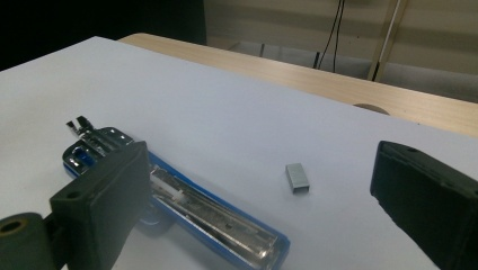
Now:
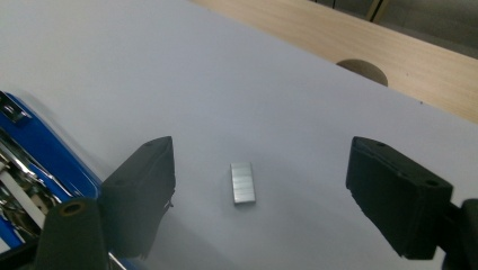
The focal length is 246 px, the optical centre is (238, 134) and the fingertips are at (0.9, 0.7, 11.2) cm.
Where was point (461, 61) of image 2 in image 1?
[444, 101]
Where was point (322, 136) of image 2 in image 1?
[350, 146]
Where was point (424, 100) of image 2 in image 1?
[420, 122]
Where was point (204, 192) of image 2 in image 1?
[268, 185]
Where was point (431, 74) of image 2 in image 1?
[422, 110]
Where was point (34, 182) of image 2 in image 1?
[160, 171]
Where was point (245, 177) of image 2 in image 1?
[298, 171]
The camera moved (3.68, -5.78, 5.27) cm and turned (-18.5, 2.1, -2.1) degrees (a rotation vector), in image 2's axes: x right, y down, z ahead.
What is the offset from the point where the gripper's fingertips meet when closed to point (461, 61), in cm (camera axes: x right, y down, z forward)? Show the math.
Same point in image 1: (444, 101)
Lens distortion: small
Without the rotation = (444, 101) rotated by (18.5, -2.1, 2.1) degrees = (450, 24)
Parallax in y = 24 - 61 = -37 px
Pixels from centre = 24 - 134 = -110 px
Depth = (focal length * move down - pixels from centre * move ahead) / parallax = (246 * (-5.78) - (-110) * 5.27) / (-37) = (-1421.88 - (-579.7)) / (-37) = -842.18 / (-37) = 22.8 cm
Right of the camera: about 20.9 cm
Down from the camera: about -6.8 cm
From the fingertips = (right, down, depth) - fingertips = (20.9, -6.8, 22.8) - (0.9, 0.7, 11.2) = (20.0, -7.5, 11.6) cm
Between the fingers? no
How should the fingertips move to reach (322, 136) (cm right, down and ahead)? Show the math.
Same point in image 1: (350, 146)
Lens distortion: small
Without the rotation = (350, 146) rotated by (18.5, -2.1, 2.1) degrees = (344, 69)
Parallax in y = 69 - 136 = -67 px
Pixels from centre = 69 - 134 = -65 px
Depth = (focal length * move down - pixels from centre * move ahead) / parallax = (246 * (-5.78) - (-65) * 5.27) / (-67) = (-1421.88 - (-342.55)) / (-67) = -1079.33 / (-67) = 16.1 cm
Right of the camera = (x - centre x) * depth / focal length = (322 - 238) * 16.1 / 246 = 5.5 cm
Down from the camera = (y - centre y) * depth / focal length = (136 - 134) * 16.1 / 246 = 0.1 cm
From the fingertips = (right, down, depth) - fingertips = (5.5, 0.1, 16.1) - (0.9, 0.7, 11.2) = (4.6, -0.6, 4.9) cm
Between the fingers? no
